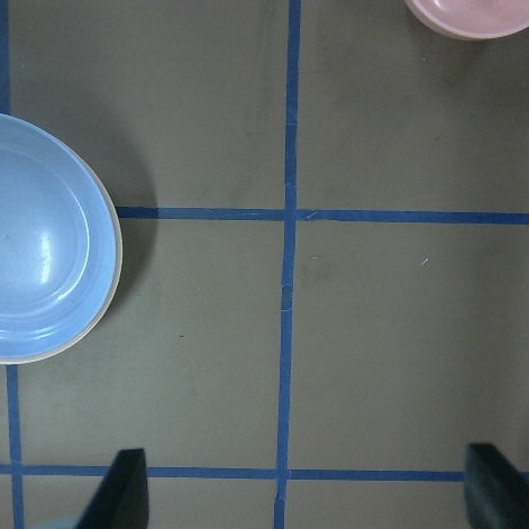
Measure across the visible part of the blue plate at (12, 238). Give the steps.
Actual size ≈ 20.6 cm
Opposite edges: (11, 117), (11, 363)
Size in pixels = 363 − 117 = 246 px
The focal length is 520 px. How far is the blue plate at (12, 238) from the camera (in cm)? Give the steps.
Distance = focal length × actual size ÷ size in pixels = 520 × 20.6 ÷ 246 = 43.5 cm
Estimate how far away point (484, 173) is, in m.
0.45
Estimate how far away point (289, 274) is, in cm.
46.2
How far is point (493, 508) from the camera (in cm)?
12.8
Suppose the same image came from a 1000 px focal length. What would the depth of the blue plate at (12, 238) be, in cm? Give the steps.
Distance = focal length × actual size ÷ size in pixels = 1000 × 20.6 ÷ 246 = 83.7 cm
